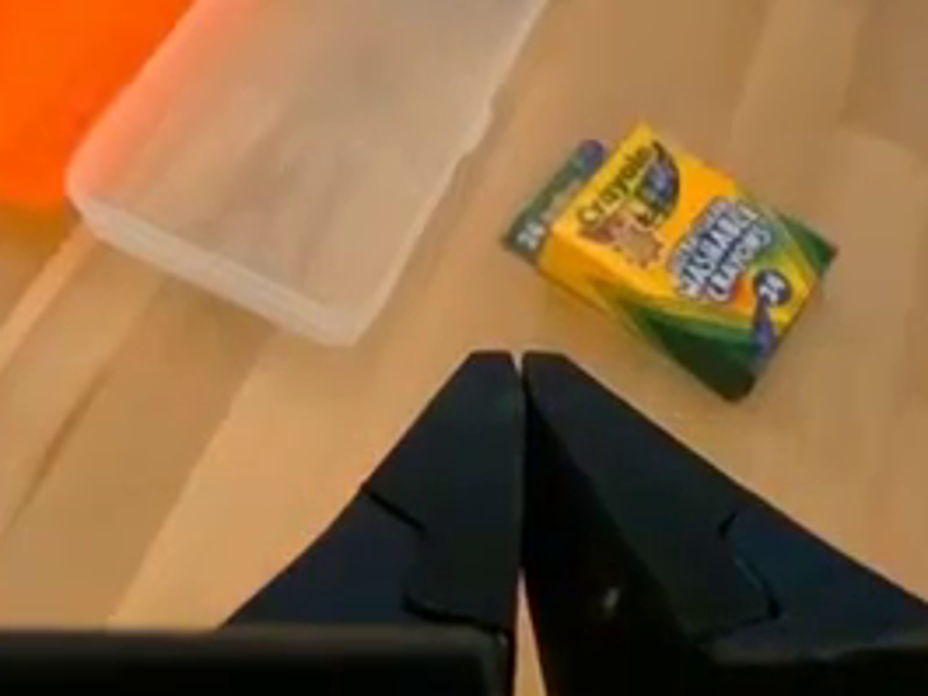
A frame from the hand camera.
Q1. Could the gripper sweep through the whole left half of the photo and hit the yellow-green crayon box seen at (646, 229)?
A1. no

Q2. Which way should the yellow-green crayon box seen at (646, 229) be pushed to move it toward the nearest side edge of the photo, left or right?
A2. right

